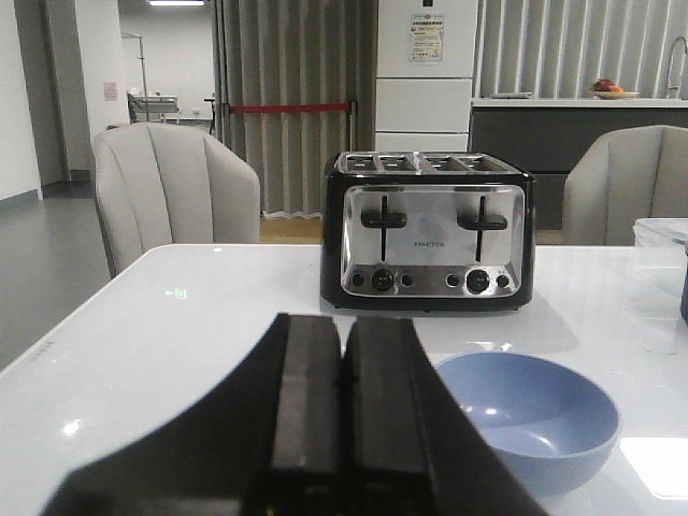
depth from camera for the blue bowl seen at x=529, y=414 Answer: 43.2 cm
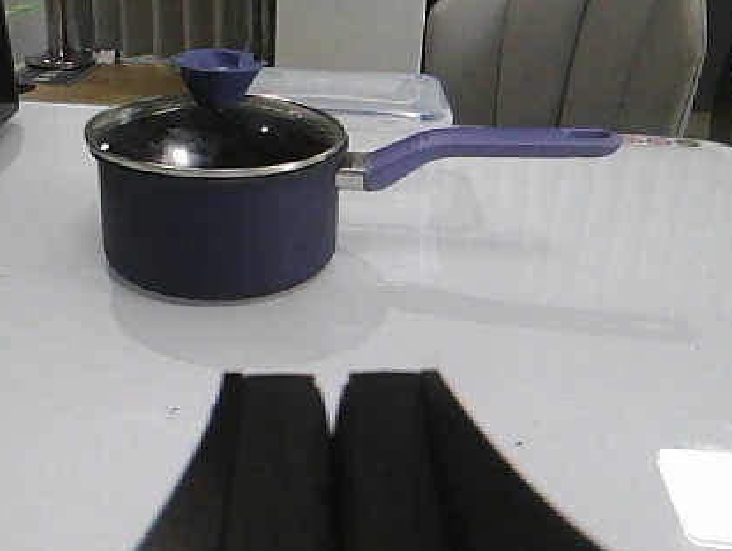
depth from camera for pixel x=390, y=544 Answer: 8.7 cm
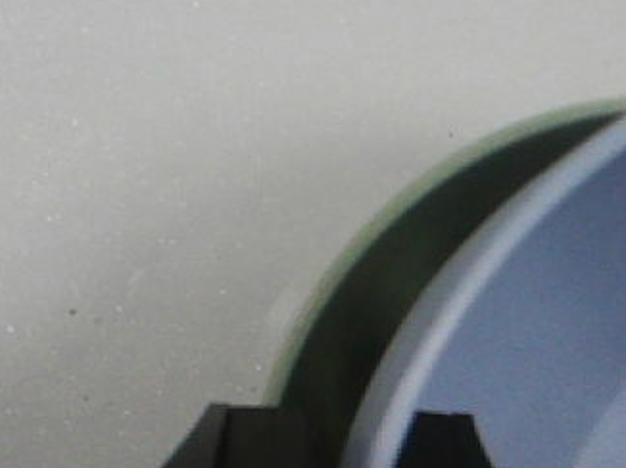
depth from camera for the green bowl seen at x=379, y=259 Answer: 16.9 cm
